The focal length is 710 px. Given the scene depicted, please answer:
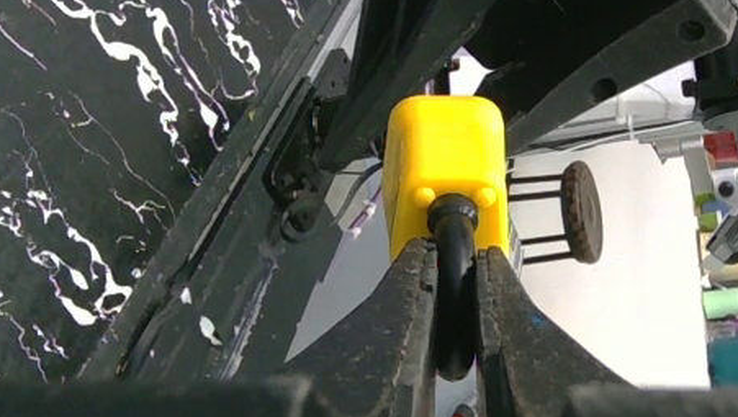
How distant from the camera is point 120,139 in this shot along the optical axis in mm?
470

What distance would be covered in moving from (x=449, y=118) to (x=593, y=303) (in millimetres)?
2892

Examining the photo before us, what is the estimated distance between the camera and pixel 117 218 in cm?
46.2

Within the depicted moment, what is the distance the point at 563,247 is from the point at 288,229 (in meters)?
2.075

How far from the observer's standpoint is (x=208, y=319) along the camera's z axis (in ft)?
1.722

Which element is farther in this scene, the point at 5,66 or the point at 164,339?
the point at 164,339

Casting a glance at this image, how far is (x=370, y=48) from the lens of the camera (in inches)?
9.45

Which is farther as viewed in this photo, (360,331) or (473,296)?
(473,296)

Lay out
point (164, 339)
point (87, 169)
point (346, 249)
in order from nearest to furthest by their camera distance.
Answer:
point (87, 169), point (164, 339), point (346, 249)

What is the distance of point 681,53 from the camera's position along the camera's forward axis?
20.1 centimetres

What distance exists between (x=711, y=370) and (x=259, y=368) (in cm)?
250.4

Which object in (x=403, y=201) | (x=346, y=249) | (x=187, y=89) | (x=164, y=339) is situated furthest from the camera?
(x=346, y=249)

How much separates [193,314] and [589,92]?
0.368 m

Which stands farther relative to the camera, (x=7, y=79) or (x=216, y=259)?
(x=216, y=259)

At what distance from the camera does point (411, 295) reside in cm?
10.8

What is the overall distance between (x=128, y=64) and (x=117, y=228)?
0.355 feet

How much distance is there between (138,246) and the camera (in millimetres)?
474

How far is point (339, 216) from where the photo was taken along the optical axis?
0.688 meters

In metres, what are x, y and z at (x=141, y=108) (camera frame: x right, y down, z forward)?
(-0.149, -0.067, 0.490)

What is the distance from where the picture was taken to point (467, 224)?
0.477ft

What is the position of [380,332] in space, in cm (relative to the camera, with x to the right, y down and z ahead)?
(0.2, 1.6, 9.4)

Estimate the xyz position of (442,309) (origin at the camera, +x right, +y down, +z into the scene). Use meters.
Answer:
(0.013, 0.017, 0.120)

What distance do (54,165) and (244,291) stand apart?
182 millimetres
